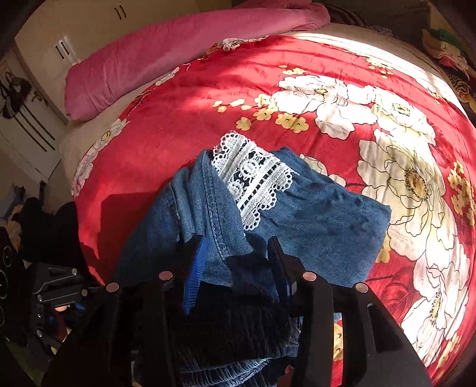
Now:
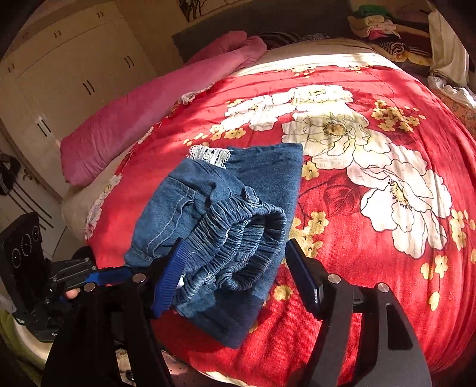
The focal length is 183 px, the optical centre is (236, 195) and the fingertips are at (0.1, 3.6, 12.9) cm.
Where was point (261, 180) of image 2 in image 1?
[326, 250]
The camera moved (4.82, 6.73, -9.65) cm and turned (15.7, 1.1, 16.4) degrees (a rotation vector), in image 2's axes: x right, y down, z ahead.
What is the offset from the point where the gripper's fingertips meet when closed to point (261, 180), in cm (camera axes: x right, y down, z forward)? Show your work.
In image 1: (326, 250)
Lens distortion: noticeable, but triangulation still works here
Without the rotation = (326, 250) rotated by (-15.7, -1.1, -16.4) degrees = (352, 278)
Disparity in y = 278 - 180 = 98 px
Pixels from centre = 278 - 195 = 83 px
Depth = (focal length × move down - pixels from centre × move ahead) / disparity = (183 × 6.73 - 83 × (-9.65)) / 98 = (1231.59 - (-800.95)) / 98 = 2032.54 / 98 = 20.7 cm
Right of the camera = (x - centre x) × depth / focal length = (261 - 236) × 20.7 / 183 = 2.8 cm
Down from the camera = (y - centre y) × depth / focal length = (180 - 195) × 20.7 / 183 = -1.7 cm
From the fingertips = (right, down, depth) - fingertips = (2.8, -1.7, 20.7) - (0.1, 3.6, 12.9) = (2.7, -5.3, 7.8) cm
Between the fingers? no
